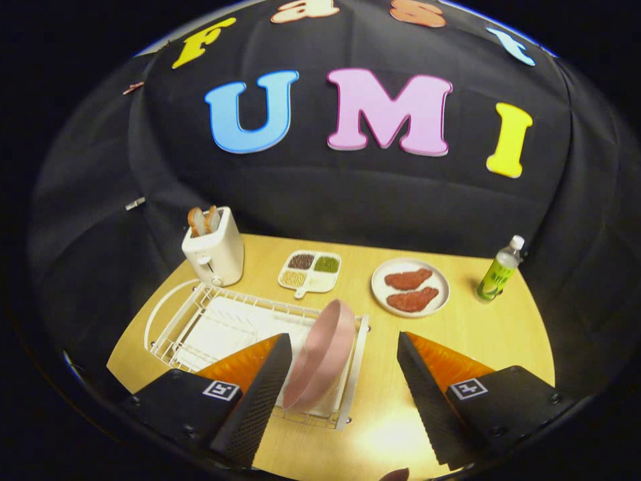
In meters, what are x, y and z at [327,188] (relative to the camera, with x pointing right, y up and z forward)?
(0.019, 0.189, 0.670)

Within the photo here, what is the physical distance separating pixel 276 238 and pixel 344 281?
0.330 metres

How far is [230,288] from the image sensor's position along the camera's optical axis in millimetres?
554

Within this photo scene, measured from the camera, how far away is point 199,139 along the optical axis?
1.996ft

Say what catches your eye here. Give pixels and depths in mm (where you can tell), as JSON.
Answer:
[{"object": "plate", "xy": [321, 354]}, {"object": "dish rack", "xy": [183, 327], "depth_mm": 420}]

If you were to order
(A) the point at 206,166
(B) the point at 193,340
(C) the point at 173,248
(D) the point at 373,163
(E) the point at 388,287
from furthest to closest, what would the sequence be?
1. (C) the point at 173,248
2. (A) the point at 206,166
3. (D) the point at 373,163
4. (E) the point at 388,287
5. (B) the point at 193,340

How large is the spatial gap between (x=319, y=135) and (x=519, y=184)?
70.8 cm

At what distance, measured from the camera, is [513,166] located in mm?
476

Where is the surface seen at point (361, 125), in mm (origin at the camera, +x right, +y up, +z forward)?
(103, 372, 527)

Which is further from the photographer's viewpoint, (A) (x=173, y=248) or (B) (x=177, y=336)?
(A) (x=173, y=248)

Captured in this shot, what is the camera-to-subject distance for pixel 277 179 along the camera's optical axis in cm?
67.8

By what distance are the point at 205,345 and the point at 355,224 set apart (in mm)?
609

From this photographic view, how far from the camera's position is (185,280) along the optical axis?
581 mm

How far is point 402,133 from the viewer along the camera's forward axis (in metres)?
0.517

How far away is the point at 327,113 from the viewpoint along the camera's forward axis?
0.519 m

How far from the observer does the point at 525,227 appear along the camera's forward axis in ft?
1.952

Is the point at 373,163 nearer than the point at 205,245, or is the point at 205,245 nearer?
the point at 205,245

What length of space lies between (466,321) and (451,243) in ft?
1.335
